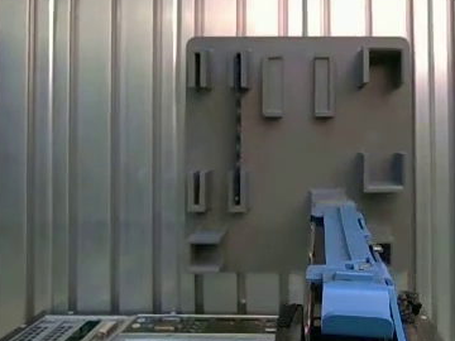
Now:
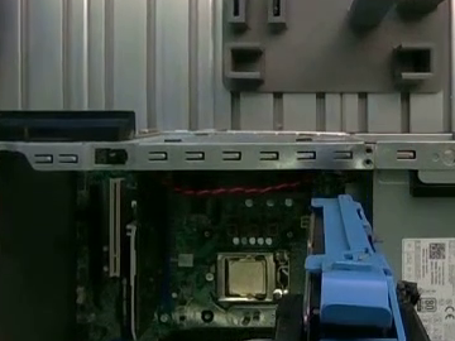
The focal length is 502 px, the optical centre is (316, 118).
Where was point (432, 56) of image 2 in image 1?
[392, 250]
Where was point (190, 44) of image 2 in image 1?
[153, 223]
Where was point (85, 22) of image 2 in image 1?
[49, 199]
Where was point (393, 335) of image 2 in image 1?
on the gripper
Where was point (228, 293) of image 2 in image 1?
out of view
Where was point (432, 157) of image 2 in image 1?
out of view
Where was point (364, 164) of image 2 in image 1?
out of view
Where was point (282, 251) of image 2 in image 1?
out of view
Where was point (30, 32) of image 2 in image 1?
out of view
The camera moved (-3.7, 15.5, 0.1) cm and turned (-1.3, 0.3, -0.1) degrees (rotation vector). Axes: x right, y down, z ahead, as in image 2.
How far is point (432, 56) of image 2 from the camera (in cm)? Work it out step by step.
Same point in image 1: (392, 250)
Lens distortion: small
Without the rotation = (392, 250) rotated by (1.3, -0.3, 0.1) degrees = (389, 238)
Shift in y = 238 - 56 = 182 px
Pixels from centre = 238 - 118 = 120 px
Depth = (focal length * move down - pixels from centre * move ahead) / shift = (502 * 15.5 - 120 * 0.1) / 182 = (7781 - 12) / 182 = 7769 / 182 = 42.7 cm
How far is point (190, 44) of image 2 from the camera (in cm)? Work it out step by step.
Same point in image 1: (153, 223)
Lens distortion: small
Without the rotation = (153, 223) rotated by (1.3, -0.3, 0.1) degrees = (151, 211)
Shift in y = 211 - 44 = 167 px
Pixels from centre = 211 - 118 = 93 px
Depth = (focal length * move down - pixels from centre * move ahead) / shift = (502 * 15.5 - 93 * 0.1) / 167 = (7781 - 9.3) / 167 = 7771.7 / 167 = 46.5 cm
